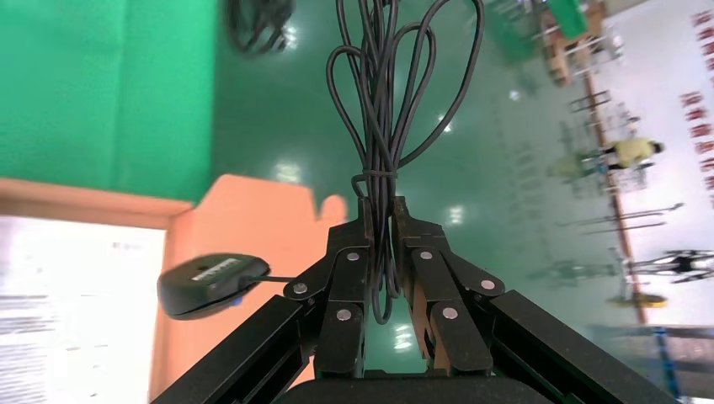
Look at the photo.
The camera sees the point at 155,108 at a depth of 443 mm.
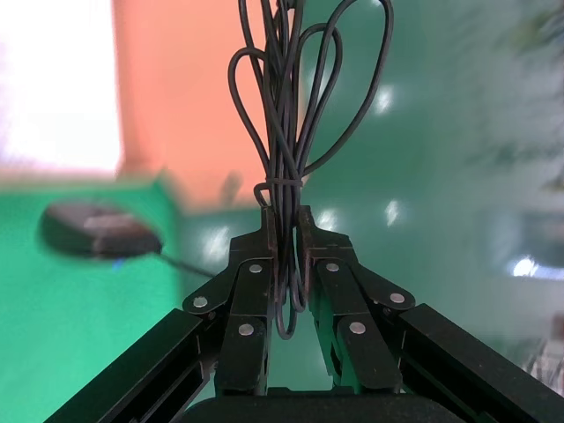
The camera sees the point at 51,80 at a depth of 367 mm.
